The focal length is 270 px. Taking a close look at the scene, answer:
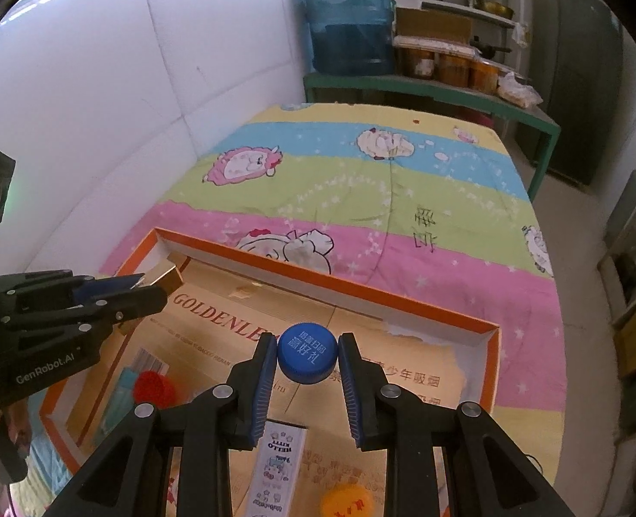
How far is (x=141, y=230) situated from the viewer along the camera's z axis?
0.284 m

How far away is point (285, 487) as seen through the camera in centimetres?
10.2

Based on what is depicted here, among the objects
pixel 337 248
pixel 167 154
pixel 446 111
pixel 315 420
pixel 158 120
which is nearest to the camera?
pixel 315 420

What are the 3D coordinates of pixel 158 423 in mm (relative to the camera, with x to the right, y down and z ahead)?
(-48, 49, 58)

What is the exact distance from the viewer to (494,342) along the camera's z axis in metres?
0.132

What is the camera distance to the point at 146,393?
13.8cm

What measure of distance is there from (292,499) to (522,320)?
211 millimetres

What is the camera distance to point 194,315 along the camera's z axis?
193 millimetres

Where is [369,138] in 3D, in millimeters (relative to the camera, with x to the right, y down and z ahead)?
(79, -180, 367)

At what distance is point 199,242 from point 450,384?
21.9 centimetres

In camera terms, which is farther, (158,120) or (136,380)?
(158,120)

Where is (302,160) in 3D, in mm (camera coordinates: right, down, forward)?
(-19, -129, 335)

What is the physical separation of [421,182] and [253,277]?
216 mm

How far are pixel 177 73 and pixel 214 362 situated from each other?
0.413 m

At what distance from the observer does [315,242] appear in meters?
0.232

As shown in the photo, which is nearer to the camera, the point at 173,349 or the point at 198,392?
the point at 198,392

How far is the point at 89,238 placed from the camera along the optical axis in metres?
0.239

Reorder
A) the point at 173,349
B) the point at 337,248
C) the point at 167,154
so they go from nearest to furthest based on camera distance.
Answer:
the point at 173,349, the point at 337,248, the point at 167,154

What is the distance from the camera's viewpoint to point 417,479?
4.1 cm

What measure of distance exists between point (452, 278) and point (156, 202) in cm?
37.6

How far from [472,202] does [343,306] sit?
0.199m

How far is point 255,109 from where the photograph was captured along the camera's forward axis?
516 millimetres

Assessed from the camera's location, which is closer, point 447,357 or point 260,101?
point 447,357
